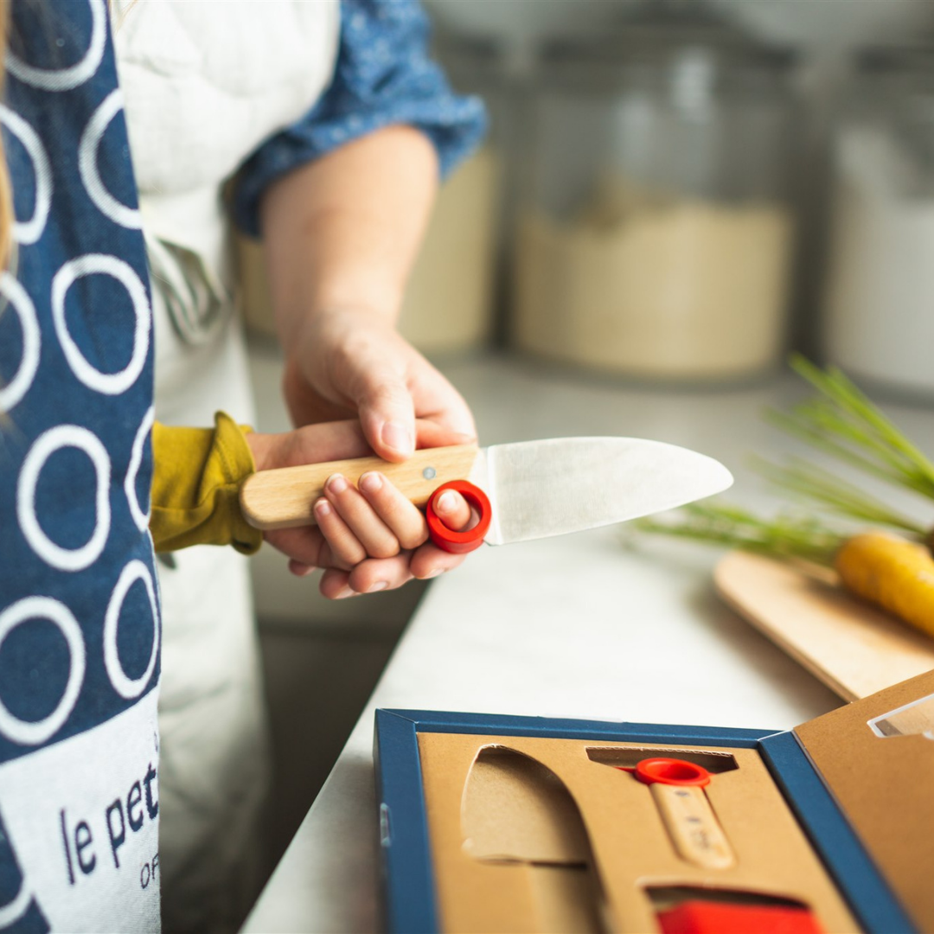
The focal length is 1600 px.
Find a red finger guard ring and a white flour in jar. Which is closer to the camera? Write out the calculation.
Red finger guard ring: pixel (468, 534), depth ≈ 69.1 cm
White flour in jar: pixel (656, 286), depth ≈ 129.9 cm
Comparison: 69.1 < 129.9
Closer to the camera: red finger guard ring
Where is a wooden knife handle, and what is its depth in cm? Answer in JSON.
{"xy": [310, 482], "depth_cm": 69.2}
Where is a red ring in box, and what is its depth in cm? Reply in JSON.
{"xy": [672, 772], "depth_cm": 61.5}
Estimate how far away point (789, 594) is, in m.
0.837
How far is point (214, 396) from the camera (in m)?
0.928
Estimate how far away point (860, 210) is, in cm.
128.2
